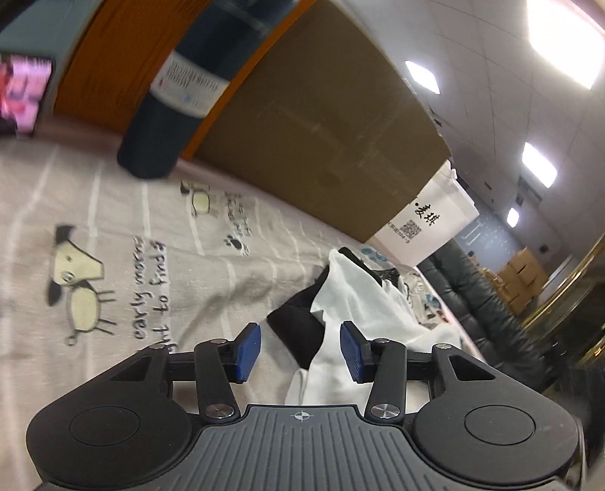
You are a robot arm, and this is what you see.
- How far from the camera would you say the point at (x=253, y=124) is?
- Approx. 0.337 m.
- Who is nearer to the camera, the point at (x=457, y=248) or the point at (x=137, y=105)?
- The point at (x=137, y=105).
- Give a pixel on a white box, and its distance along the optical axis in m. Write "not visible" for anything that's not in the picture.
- (x=427, y=223), 0.673 m
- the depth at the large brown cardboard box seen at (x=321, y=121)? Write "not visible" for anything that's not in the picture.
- Approx. 0.368 m.
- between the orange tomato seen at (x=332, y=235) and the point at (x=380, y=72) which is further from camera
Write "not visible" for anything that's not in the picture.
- not visible
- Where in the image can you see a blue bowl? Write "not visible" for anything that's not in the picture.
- not visible
